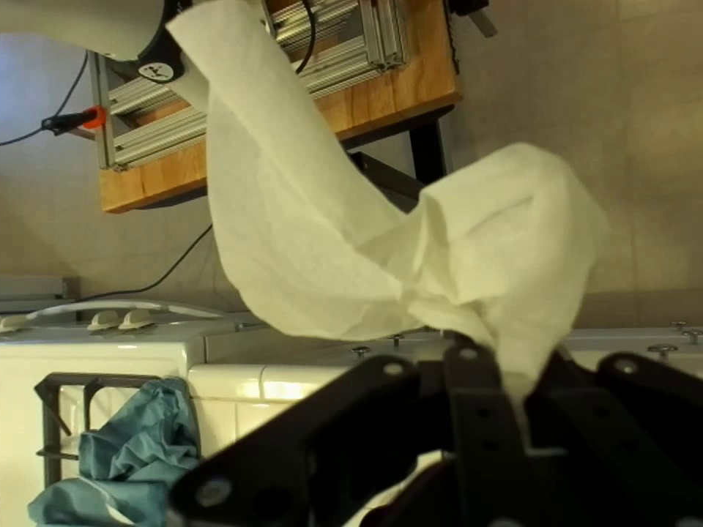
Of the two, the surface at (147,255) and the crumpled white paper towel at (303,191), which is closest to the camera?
crumpled white paper towel at (303,191)
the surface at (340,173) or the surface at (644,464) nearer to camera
surface at (644,464)
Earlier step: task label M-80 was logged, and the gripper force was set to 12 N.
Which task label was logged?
M-80
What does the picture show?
A black gripper holds a crumpled white sheet in a kitchen, with a stove, a teal cloth and a wooden-topped table in view.
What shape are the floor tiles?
Rectangular
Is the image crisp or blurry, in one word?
Blurry
